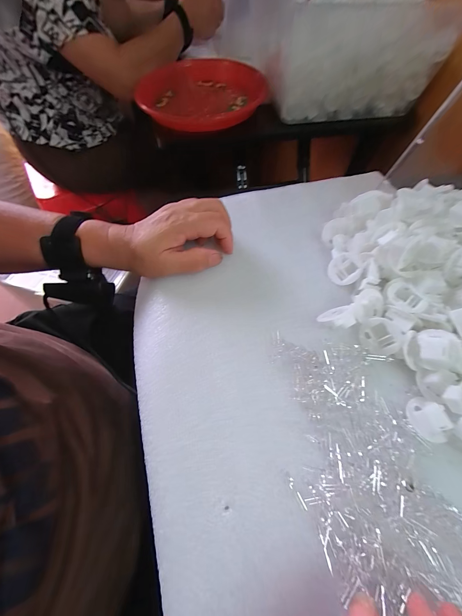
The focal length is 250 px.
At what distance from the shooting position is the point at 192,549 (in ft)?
0.51

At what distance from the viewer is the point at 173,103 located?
0.54 meters

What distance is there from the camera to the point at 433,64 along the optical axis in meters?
0.42

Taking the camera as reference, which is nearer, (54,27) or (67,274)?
(67,274)

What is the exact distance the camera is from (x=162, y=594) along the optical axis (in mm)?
145

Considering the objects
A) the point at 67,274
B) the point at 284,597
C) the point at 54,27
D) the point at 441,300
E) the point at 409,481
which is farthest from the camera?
the point at 54,27

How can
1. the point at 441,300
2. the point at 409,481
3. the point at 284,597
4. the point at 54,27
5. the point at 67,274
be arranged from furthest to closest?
1. the point at 54,27
2. the point at 67,274
3. the point at 441,300
4. the point at 409,481
5. the point at 284,597

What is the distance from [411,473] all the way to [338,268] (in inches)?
7.21

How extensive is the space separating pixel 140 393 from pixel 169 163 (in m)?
0.61

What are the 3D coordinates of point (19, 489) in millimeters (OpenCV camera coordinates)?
(-146, 125, 171)

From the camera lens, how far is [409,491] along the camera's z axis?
17.1cm

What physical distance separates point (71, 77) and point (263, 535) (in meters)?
0.85

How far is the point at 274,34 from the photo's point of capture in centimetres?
48.9

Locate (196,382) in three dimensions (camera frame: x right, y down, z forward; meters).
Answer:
(-0.029, 0.063, 0.212)

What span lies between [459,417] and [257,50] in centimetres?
72.3

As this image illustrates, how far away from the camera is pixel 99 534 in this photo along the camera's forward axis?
21.3 cm

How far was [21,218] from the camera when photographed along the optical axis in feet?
0.84

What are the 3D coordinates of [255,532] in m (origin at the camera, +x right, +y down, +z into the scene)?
(0.016, 0.146, 0.162)

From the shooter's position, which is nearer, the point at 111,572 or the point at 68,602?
the point at 68,602

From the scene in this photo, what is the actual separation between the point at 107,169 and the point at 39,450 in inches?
28.49

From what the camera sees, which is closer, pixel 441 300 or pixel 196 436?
pixel 196 436

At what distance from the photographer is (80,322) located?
38.4 centimetres

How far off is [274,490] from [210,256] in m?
0.21
